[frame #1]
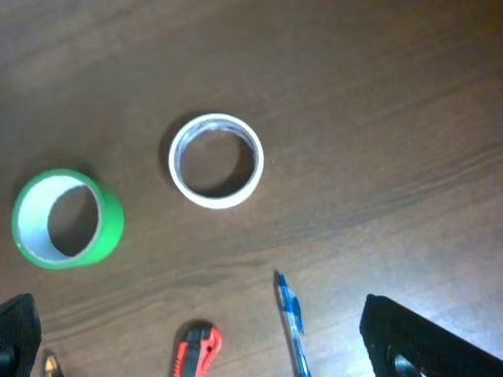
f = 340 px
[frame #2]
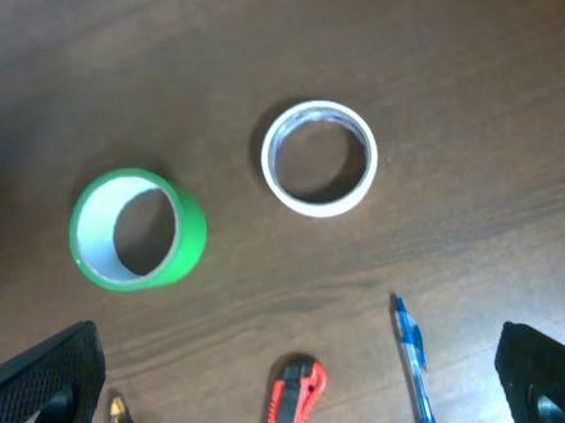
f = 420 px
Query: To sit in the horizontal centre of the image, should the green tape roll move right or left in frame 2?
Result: right
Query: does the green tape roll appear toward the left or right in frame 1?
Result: left
